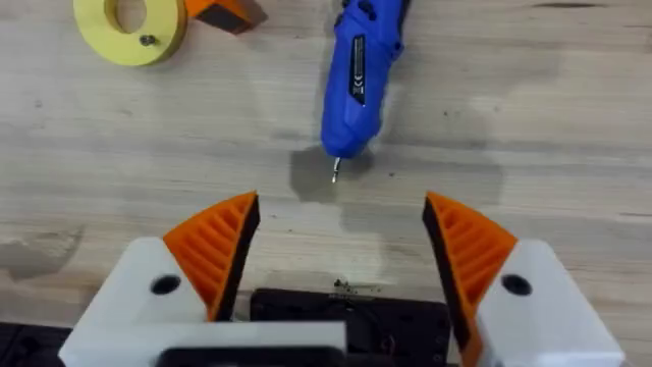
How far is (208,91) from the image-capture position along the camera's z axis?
33.8 cm

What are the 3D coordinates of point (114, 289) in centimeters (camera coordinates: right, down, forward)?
(-7.6, 3.9, 13.1)

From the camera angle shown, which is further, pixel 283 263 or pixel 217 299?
pixel 283 263

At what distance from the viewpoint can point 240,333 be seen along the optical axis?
0.111 metres

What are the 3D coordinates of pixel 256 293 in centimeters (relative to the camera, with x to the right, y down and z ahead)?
(-7.6, 11.7, 38.1)

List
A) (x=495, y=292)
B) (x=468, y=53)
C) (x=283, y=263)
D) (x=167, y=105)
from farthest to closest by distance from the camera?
(x=283, y=263) > (x=167, y=105) > (x=468, y=53) > (x=495, y=292)

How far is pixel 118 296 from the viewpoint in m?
0.127

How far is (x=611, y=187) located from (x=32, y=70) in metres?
0.542

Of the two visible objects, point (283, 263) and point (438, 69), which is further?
point (283, 263)

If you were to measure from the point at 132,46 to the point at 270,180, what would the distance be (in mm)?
164

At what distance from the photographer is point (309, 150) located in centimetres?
34.7

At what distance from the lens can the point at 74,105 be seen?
0.348 metres

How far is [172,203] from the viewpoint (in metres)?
0.370

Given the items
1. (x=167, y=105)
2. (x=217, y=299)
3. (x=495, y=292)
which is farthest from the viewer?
(x=167, y=105)

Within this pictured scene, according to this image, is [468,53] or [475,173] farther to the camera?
[475,173]

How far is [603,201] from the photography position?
0.345 metres

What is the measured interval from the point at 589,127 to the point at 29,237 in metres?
0.557

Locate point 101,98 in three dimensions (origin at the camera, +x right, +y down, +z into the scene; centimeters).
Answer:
(-21.2, -7.4, 34.5)

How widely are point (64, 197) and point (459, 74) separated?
398 millimetres

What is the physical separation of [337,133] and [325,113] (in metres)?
0.020

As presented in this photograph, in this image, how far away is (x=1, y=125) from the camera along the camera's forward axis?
1.172 ft

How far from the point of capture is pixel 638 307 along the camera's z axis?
1.222 ft

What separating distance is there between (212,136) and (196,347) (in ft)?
0.877
